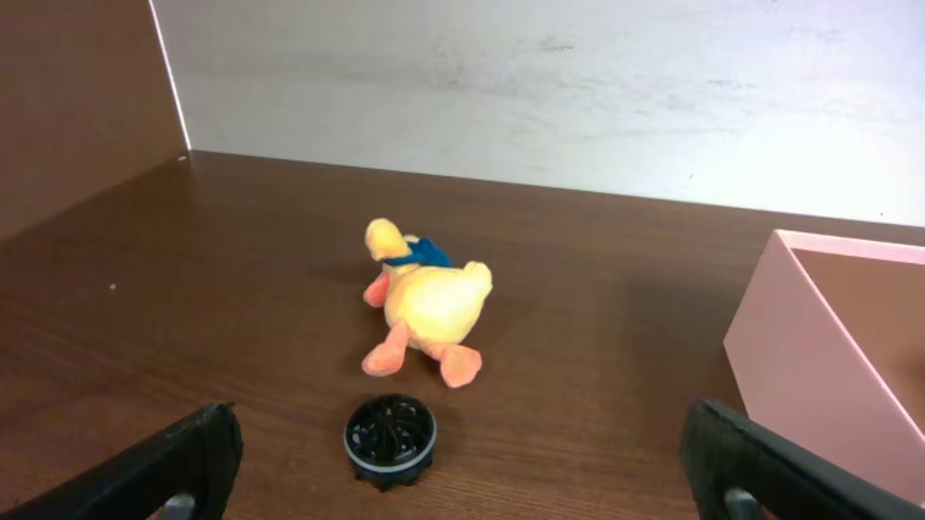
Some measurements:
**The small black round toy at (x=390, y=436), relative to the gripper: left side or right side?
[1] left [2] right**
[1] left

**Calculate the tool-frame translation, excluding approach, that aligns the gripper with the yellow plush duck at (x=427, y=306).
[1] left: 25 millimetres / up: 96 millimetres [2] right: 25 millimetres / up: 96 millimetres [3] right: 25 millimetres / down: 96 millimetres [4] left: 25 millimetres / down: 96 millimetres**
[4] left: 25 millimetres / down: 96 millimetres

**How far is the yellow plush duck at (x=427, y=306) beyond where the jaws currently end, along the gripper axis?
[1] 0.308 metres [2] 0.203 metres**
[2] 0.203 metres

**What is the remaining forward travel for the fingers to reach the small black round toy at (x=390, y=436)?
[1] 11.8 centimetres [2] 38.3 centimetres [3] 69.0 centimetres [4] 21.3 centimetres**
[1] 11.8 centimetres

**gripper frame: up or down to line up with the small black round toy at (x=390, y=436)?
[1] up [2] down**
[2] down

